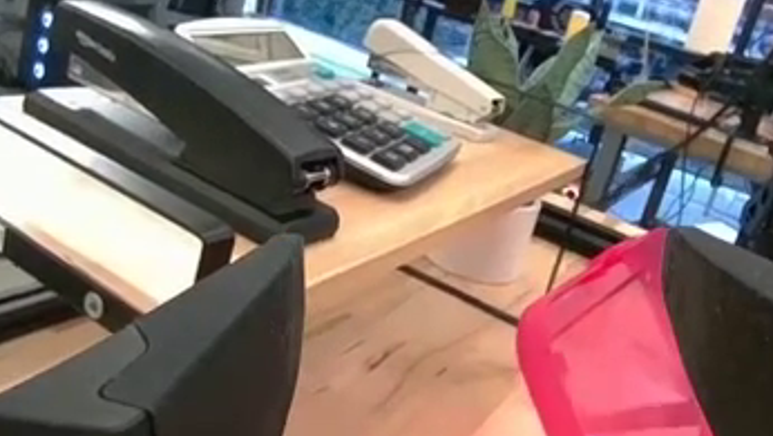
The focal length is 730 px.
Camera view: the black stapler located at (x=170, y=110) left or right of the gripper? Answer: Left
Along the viewing direction, how far away is the black stapler located at (x=170, y=110)? Answer: Approximately 294 mm
